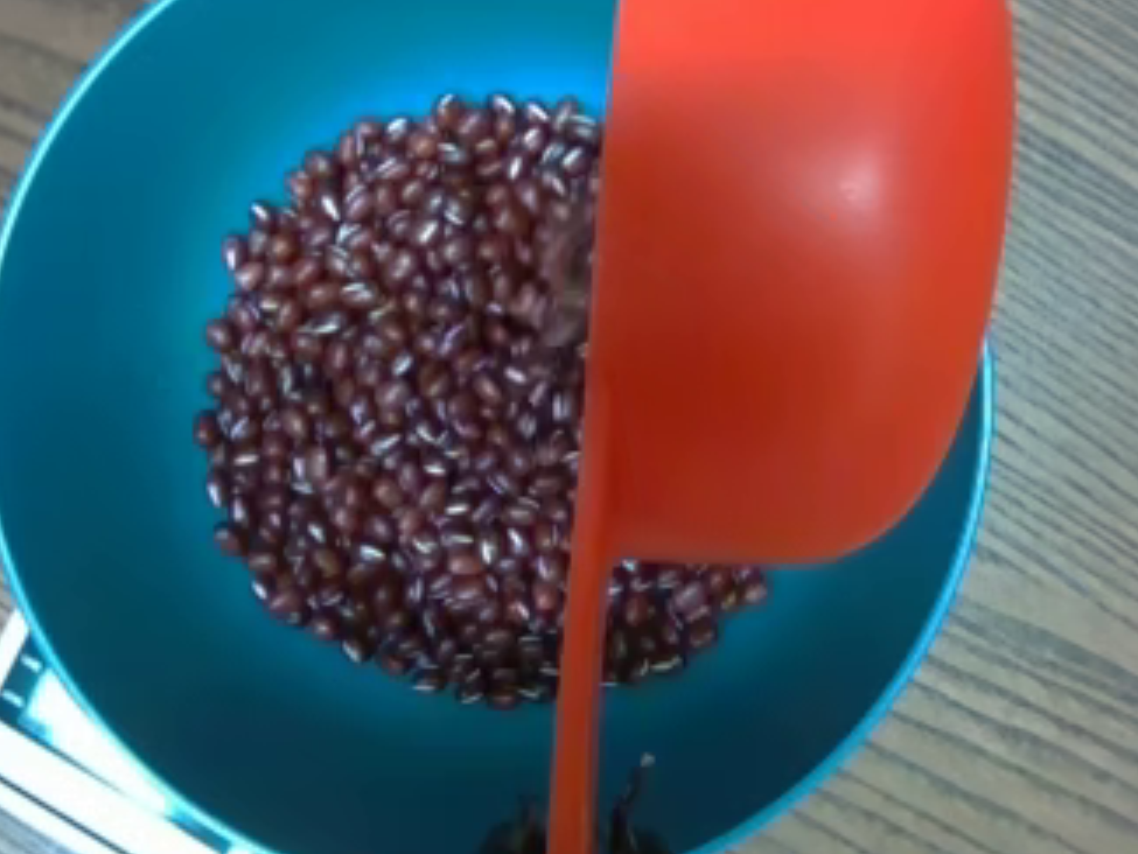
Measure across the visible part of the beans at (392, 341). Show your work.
Physical size ≈ 11.4 cm
Edges: (368, 663), (410, 116)
Size in pixels = √((410 - 368)² + (663 - 116)²) = 549 px
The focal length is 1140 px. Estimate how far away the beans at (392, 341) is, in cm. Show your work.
Distance from the camera = focal length × physical size / size in pixels = 1140 × 11.4 / 549 = 23.7 cm
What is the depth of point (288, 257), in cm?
23.3
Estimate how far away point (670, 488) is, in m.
0.08
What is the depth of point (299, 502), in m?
0.23
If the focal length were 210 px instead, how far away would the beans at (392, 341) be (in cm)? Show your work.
Distance from the camera = focal length × physical size / size in pixels = 210 × 11.4 / 549 = 4.4 cm
